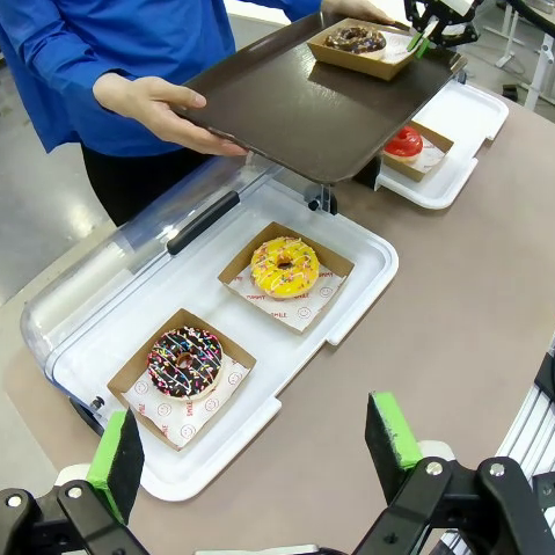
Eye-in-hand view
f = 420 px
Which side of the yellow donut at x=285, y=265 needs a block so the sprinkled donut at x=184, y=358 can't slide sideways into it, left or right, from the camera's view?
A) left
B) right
A
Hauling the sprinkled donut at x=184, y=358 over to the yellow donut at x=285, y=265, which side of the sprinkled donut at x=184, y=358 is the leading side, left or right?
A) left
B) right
B
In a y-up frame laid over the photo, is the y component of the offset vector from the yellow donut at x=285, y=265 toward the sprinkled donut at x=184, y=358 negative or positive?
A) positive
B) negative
B
